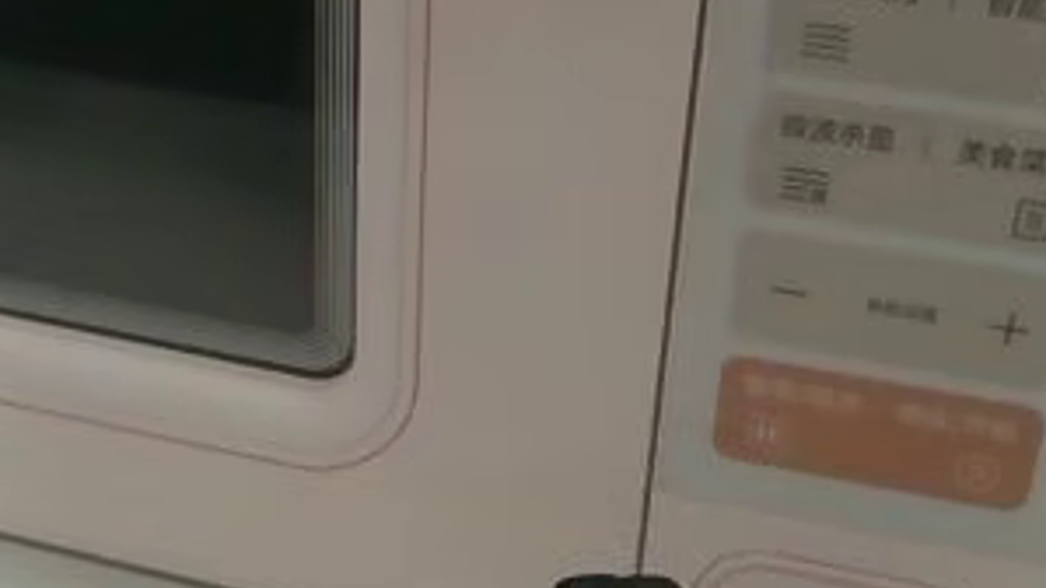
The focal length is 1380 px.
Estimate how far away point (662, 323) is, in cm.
25.8
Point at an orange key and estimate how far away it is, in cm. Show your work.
Location: (876, 439)
Endpoints: (719, 402), (1032, 461)
Size in the image = √((1032 - 719)² + (461 - 402)²) = 319 px
Actual size ≈ 5.7 cm
Depth = focal length × actual size / size in the image = 1380 × 5.7 / 319 = 24.7 cm
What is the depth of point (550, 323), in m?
0.264
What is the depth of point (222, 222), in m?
0.283
